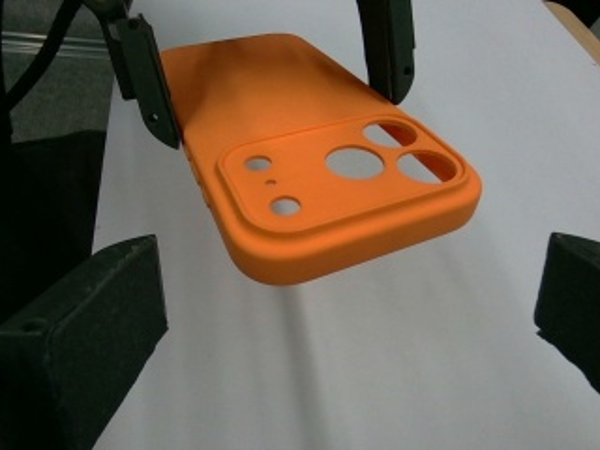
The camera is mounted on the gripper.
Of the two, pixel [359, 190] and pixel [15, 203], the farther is pixel [15, 203].
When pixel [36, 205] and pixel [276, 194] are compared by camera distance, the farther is pixel [36, 205].
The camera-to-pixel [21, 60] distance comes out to 44.9 inches.
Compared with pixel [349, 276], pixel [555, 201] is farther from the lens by 2.9 inches.
